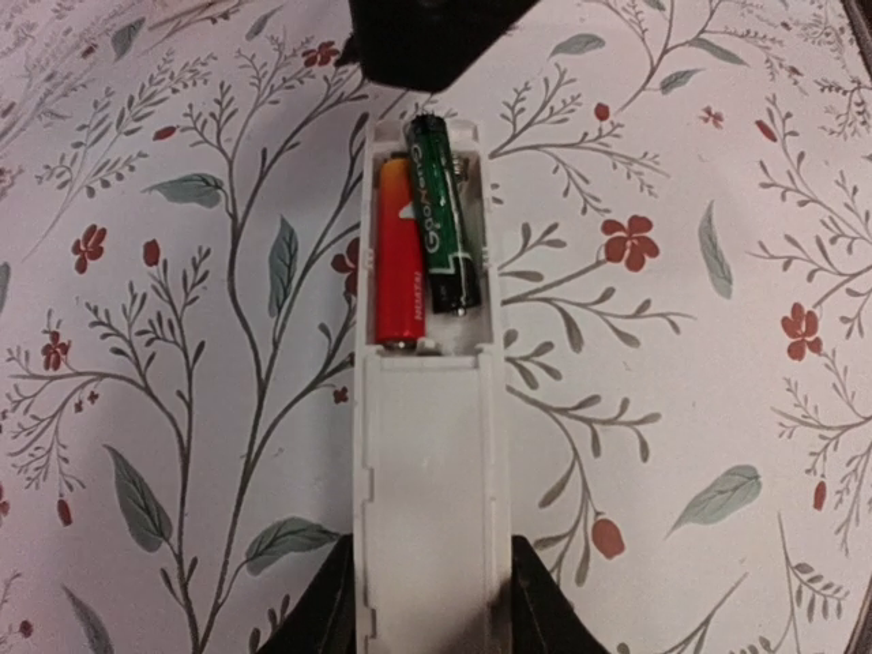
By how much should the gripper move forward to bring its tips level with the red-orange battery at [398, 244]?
Around 30 mm to go.
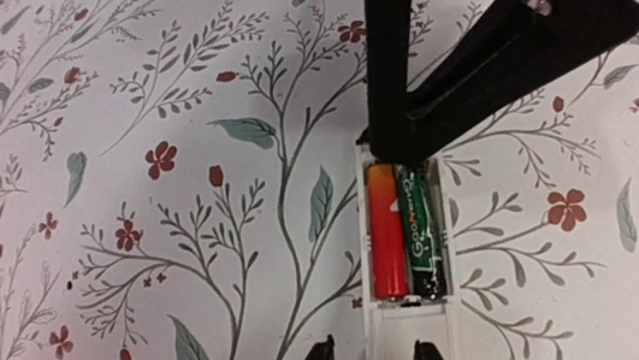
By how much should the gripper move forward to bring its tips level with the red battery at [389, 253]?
Around 33 mm to go.
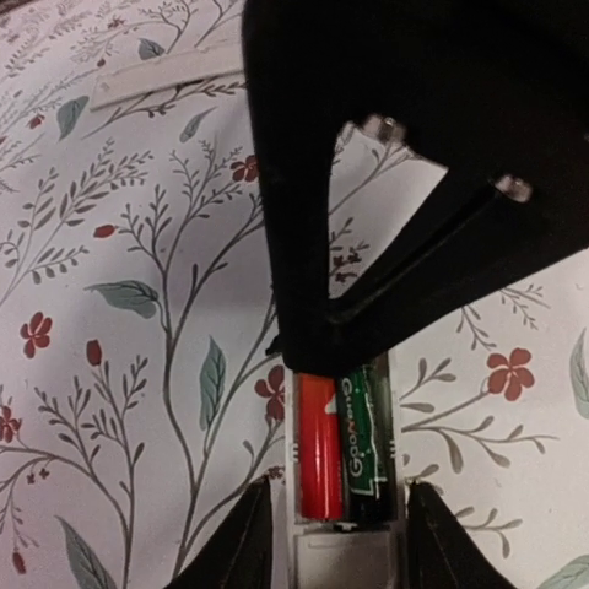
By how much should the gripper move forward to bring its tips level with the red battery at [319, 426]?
Around 11 mm to go.
